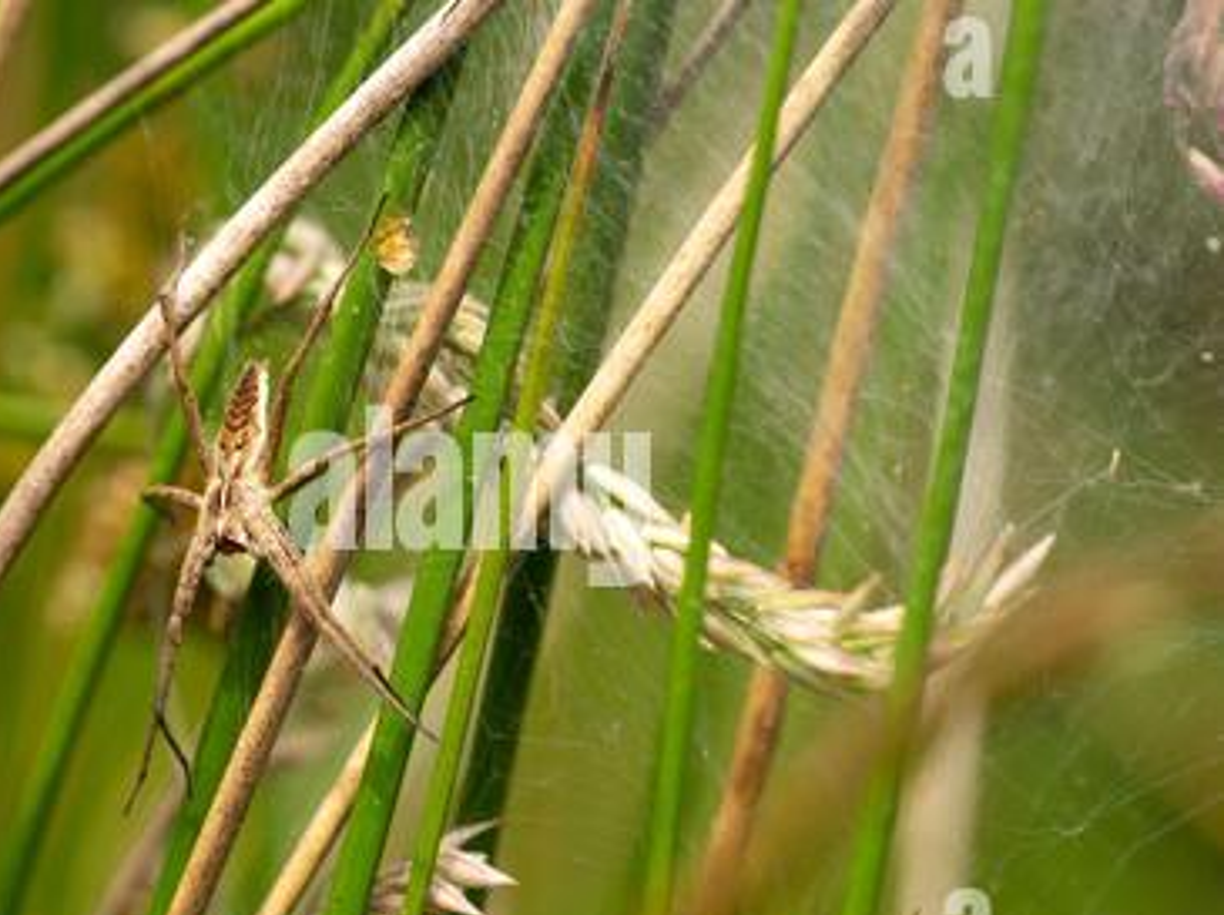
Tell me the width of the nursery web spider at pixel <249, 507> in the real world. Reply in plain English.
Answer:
2.0 centimeters
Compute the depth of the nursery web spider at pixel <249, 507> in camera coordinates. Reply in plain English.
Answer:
About 21.5 centimeters.
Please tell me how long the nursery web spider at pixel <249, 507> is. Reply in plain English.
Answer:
Around 3.7 centimeters, longest side.
